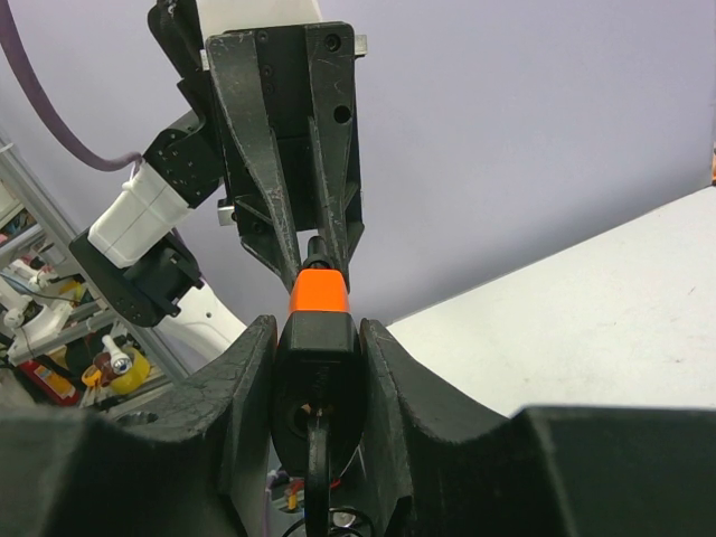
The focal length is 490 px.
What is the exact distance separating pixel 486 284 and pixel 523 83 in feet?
1.107

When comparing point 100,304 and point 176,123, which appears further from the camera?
point 100,304

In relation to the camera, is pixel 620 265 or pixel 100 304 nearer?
pixel 620 265

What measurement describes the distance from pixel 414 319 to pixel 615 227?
38.5cm

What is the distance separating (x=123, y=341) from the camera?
1.057 metres

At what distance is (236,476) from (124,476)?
0.148ft

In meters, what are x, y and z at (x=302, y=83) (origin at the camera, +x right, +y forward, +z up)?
(-0.026, 0.223, 0.086)

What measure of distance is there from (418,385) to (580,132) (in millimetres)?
841

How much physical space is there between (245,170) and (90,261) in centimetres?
34.3

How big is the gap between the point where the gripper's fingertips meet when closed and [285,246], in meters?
0.055

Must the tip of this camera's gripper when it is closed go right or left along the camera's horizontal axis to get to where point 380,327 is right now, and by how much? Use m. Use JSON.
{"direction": "right", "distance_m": 0.019}

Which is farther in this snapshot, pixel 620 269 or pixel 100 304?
pixel 100 304

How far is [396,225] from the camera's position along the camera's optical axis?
32.92 inches

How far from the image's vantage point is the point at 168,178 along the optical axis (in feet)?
1.214

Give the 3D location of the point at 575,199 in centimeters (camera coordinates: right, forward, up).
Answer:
(38.3, 88.0, 12.2)

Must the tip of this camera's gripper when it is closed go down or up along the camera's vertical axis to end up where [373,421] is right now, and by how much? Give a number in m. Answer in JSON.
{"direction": "down", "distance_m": 0.018}

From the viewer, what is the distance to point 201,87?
308mm

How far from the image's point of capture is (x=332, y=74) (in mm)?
217

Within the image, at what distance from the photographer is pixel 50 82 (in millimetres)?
612

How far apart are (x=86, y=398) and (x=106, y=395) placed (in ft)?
0.231

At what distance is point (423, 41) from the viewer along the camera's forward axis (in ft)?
2.276

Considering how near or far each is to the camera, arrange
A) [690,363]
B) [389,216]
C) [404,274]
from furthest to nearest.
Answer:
1. [404,274]
2. [389,216]
3. [690,363]

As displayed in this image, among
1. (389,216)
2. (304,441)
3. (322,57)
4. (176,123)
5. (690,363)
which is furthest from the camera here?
(389,216)

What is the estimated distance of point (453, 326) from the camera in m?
0.825

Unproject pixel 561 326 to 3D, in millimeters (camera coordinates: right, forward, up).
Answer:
(302, 743, -86)

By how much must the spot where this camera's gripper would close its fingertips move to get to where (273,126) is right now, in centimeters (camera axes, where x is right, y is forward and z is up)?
(-2.7, 7.7, 8.4)

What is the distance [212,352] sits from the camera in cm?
57.0
